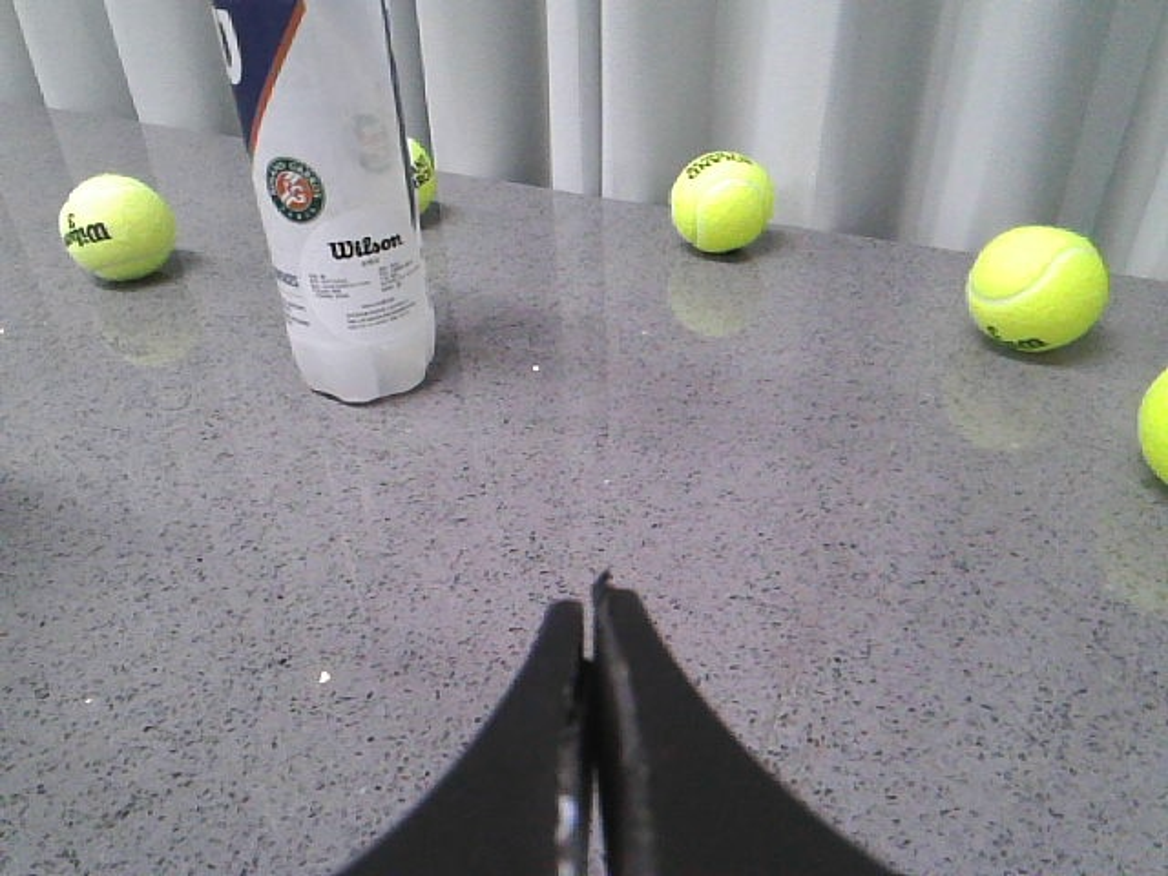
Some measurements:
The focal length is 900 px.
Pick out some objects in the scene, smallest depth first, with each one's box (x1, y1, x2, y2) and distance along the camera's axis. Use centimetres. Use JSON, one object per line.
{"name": "yellow tennis ball", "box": [1137, 370, 1168, 482], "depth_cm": 39.2}
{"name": "yellow tennis ball", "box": [965, 226, 1110, 352], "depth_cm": 46.9}
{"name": "yellow tennis ball", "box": [58, 173, 177, 281], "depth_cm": 56.4}
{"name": "yellow tennis ball", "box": [670, 151, 774, 254], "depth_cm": 58.5}
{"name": "yellow tennis ball", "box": [409, 137, 436, 214], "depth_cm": 64.7}

